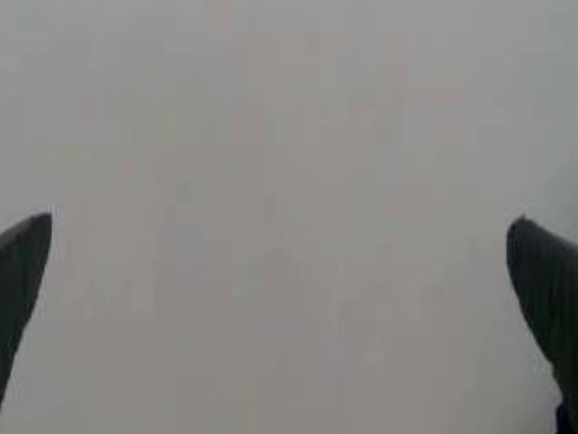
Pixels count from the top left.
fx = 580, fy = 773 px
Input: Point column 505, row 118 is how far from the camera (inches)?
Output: 18.1 in
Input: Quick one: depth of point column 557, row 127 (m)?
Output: 0.461 m
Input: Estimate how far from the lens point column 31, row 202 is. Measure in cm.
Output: 45.5 cm
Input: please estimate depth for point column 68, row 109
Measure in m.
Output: 0.454 m
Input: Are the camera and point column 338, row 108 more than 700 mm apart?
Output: No
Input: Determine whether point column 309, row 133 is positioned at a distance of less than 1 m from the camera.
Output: Yes
